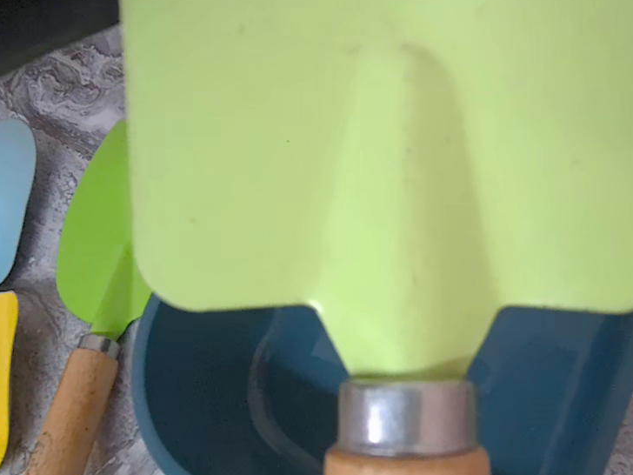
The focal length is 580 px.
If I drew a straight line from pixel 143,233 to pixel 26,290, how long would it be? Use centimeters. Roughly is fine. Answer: ~30 cm
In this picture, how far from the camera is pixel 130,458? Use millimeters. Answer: Its depth is about 285 mm.
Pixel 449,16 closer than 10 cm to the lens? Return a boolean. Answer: true
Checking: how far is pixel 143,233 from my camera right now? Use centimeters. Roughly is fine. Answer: Roughly 8 cm from the viewpoint.
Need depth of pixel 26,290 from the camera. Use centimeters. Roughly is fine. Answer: Depth: 35 cm.
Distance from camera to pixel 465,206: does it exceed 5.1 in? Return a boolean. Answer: false
